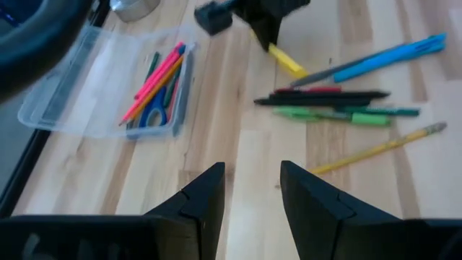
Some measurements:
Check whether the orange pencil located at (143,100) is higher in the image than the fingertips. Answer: yep
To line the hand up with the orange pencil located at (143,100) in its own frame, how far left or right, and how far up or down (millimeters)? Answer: 161 mm left, then 27 mm down
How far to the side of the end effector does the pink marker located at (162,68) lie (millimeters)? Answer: 135 mm left
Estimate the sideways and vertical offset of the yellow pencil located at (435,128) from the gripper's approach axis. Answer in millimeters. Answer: 207 mm right, then 26 mm down
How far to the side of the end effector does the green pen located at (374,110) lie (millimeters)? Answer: 156 mm right
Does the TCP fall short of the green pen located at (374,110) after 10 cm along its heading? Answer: yep
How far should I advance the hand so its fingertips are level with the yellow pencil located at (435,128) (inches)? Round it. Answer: 5 in
